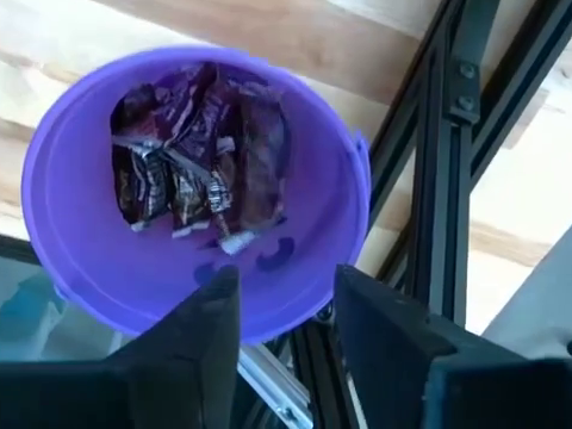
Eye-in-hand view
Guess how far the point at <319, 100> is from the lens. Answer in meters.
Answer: 0.142
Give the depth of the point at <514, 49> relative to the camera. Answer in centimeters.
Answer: 25.1
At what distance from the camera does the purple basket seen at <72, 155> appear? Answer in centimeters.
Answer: 16.8
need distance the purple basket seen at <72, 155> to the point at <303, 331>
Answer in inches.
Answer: 7.8
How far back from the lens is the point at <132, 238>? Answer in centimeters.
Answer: 22.4
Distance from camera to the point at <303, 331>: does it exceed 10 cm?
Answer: Yes
